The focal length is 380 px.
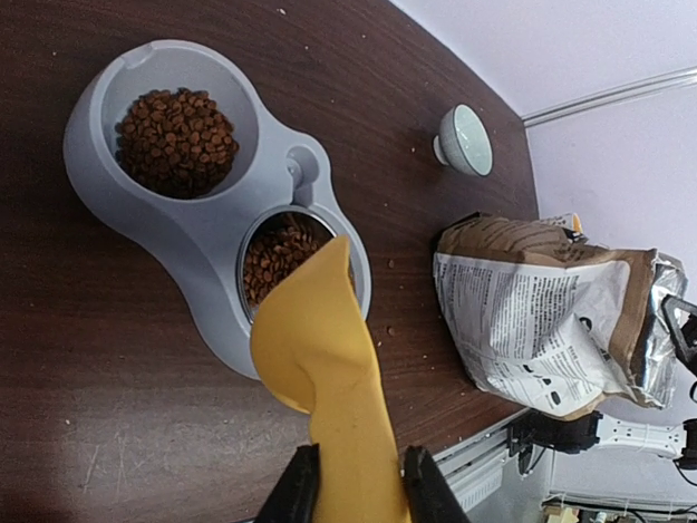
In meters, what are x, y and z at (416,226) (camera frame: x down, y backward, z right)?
(-0.045, -0.477, 0.087)

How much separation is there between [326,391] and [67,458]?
224mm

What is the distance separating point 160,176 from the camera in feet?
0.817

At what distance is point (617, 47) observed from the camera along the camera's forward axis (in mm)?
591

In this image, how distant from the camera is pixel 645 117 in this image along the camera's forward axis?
0.690 m

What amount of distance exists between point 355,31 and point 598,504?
1.093 meters

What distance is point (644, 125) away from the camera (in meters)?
0.692

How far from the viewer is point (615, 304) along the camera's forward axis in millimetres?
284

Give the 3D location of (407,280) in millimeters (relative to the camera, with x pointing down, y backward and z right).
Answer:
(23, -452, 72)

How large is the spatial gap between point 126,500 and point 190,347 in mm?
132

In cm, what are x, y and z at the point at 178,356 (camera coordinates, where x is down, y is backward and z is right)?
(7.1, -25.8, -12.8)

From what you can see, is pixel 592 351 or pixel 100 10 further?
pixel 592 351

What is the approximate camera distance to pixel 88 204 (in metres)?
0.219

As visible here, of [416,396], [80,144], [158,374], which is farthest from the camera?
[416,396]

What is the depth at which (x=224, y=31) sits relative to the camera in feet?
1.037

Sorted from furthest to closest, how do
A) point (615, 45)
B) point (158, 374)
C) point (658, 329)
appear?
point (615, 45) → point (658, 329) → point (158, 374)

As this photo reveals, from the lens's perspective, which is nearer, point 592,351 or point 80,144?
point 80,144

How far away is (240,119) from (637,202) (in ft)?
2.893

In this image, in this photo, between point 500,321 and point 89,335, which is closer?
point 89,335

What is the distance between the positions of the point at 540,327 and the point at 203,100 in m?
0.378

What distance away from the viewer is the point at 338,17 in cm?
43.5

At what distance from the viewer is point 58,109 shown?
0.686 feet

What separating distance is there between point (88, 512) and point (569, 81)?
110.7cm
